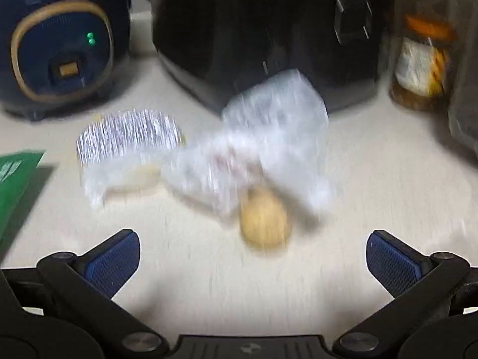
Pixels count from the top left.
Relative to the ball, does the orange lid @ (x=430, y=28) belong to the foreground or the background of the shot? the background
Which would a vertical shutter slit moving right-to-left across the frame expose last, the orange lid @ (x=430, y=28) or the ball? the ball
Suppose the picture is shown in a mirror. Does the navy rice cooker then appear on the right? yes
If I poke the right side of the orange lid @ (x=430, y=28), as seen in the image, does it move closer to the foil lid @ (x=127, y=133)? yes
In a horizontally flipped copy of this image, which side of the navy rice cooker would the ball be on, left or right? left
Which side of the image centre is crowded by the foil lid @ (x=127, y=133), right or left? left
